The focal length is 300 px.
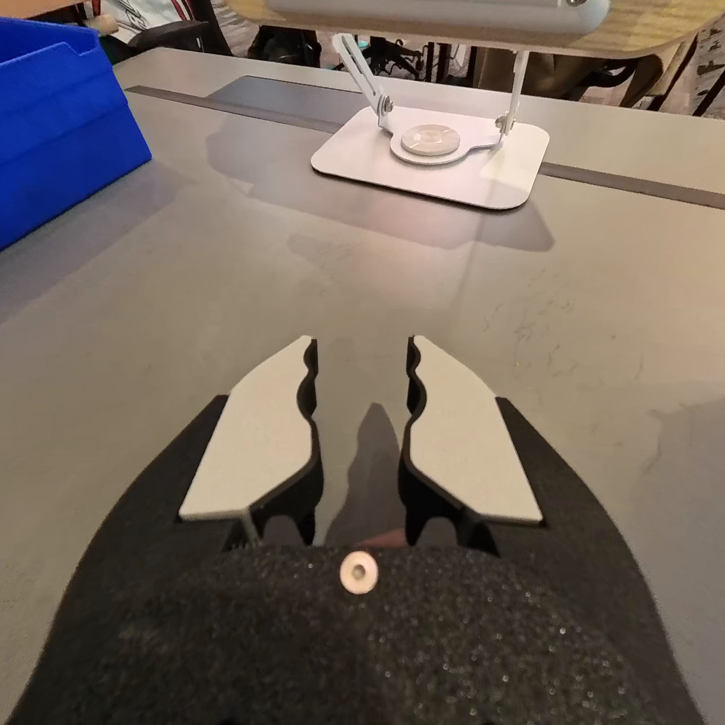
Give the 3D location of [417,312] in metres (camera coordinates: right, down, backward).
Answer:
(0.039, -0.036, -0.219)

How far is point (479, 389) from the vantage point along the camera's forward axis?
0.313 feet

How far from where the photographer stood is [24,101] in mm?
250

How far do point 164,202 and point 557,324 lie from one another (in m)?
0.375

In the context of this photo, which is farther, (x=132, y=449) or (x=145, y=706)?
(x=132, y=449)

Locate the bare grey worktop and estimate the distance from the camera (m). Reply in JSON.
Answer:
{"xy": [196, 313], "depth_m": 0.229}

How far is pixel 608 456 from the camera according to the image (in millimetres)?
161

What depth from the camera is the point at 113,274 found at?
0.257 m

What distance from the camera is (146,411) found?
0.622 ft

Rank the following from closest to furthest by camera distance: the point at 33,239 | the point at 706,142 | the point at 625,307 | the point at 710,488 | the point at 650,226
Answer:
the point at 710,488
the point at 625,307
the point at 650,226
the point at 33,239
the point at 706,142

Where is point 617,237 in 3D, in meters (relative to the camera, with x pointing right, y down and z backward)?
(0.207, -0.102, -0.247)

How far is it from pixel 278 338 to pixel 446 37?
0.217 metres

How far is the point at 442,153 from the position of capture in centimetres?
31.1

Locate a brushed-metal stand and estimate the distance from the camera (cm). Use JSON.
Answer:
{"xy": [431, 164], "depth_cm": 31.1}

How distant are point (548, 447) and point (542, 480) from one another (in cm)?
1.1

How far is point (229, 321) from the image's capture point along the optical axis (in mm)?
224

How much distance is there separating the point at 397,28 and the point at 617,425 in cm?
27.7

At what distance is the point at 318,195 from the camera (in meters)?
0.303

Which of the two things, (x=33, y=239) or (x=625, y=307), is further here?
(x=33, y=239)
